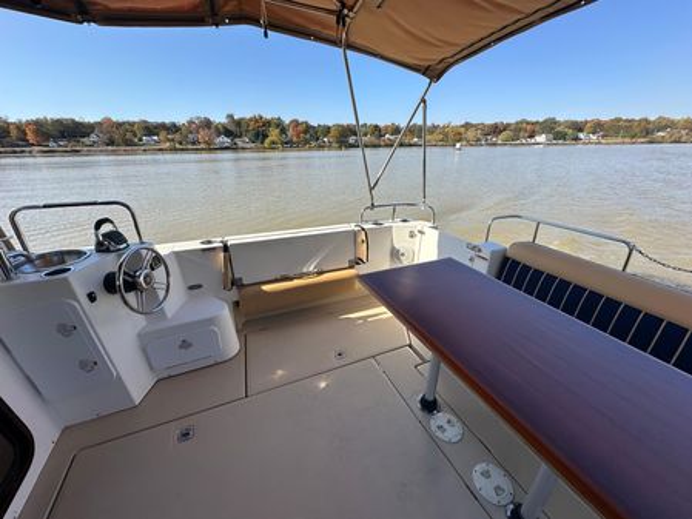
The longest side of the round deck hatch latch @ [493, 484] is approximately one hundred sixty-four millimetres.
